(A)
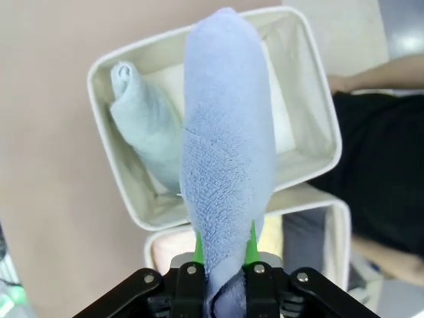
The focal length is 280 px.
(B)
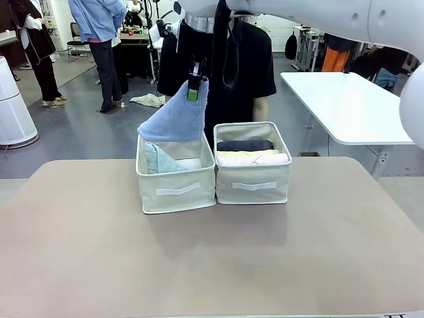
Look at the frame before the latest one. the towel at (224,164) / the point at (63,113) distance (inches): 15.5
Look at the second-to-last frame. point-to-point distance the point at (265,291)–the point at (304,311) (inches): 0.8
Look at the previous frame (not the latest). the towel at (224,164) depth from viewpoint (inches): 5.6
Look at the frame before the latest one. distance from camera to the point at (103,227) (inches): 18.1
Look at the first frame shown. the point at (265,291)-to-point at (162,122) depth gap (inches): 8.7
